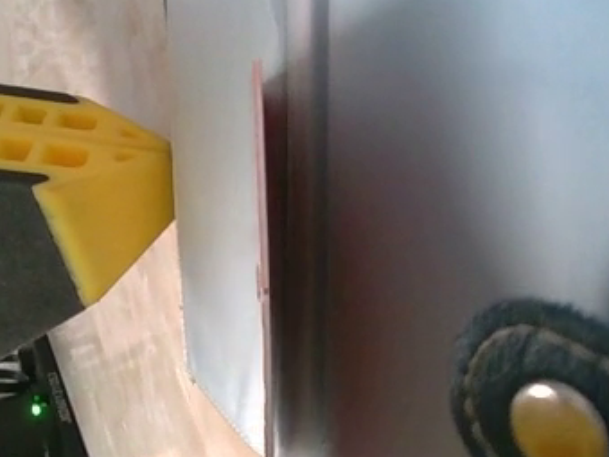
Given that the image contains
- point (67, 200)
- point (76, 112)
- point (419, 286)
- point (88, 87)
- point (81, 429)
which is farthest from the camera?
point (81, 429)

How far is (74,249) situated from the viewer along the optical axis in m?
0.159

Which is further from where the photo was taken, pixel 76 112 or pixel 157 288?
pixel 157 288

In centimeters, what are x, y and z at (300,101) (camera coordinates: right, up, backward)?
(-0.1, 2.2, -12.1)

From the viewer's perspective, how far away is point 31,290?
16.4 centimetres

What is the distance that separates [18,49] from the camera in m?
0.412

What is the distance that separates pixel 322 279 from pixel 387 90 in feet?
0.121

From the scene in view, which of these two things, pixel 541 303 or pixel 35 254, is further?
pixel 35 254

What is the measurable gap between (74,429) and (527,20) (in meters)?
0.397

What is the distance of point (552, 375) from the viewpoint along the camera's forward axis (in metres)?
0.079

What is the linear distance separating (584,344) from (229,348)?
94 millimetres

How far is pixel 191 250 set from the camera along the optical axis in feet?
0.560

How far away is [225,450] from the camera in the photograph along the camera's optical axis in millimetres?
196

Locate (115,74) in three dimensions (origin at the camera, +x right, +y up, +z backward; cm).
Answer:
(-6.5, 5.3, -24.0)

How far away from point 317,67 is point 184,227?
0.069 meters

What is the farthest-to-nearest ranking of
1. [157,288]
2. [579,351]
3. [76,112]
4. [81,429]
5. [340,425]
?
[81,429]
[157,288]
[76,112]
[340,425]
[579,351]

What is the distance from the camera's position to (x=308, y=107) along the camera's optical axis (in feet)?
0.392

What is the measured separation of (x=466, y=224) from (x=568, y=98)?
2.1cm

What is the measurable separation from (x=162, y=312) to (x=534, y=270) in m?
0.166

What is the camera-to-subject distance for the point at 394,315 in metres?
0.106

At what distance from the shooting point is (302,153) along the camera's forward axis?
12.2 cm

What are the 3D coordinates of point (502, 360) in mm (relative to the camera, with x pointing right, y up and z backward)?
(24, -16, -85)

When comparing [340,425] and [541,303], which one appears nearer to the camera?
[541,303]
